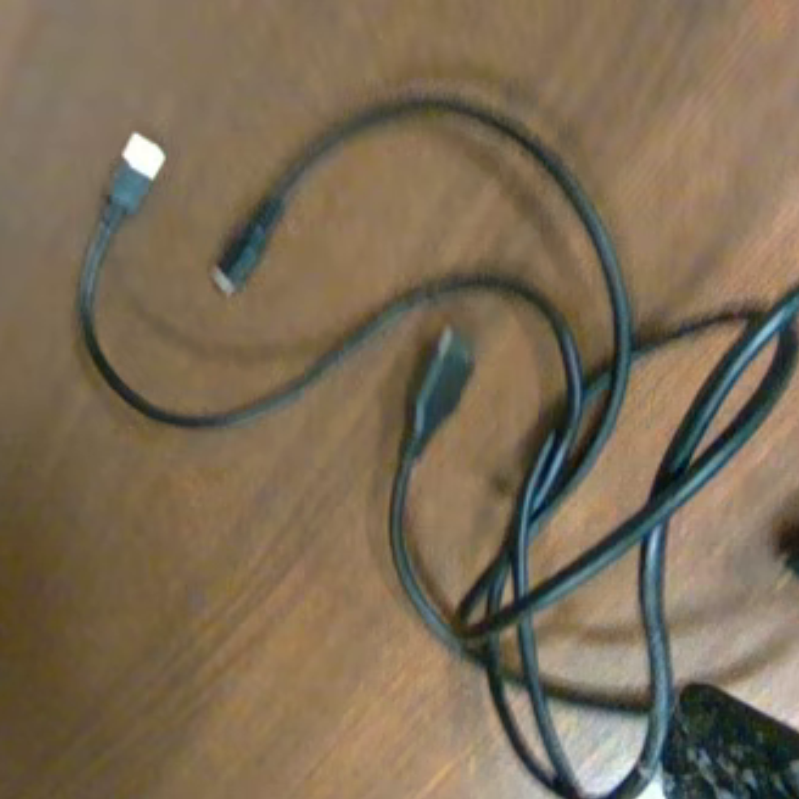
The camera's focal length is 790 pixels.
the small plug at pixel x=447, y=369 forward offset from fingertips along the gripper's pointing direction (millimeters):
209
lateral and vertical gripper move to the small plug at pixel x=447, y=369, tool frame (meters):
right: 0.053, then down: 0.035
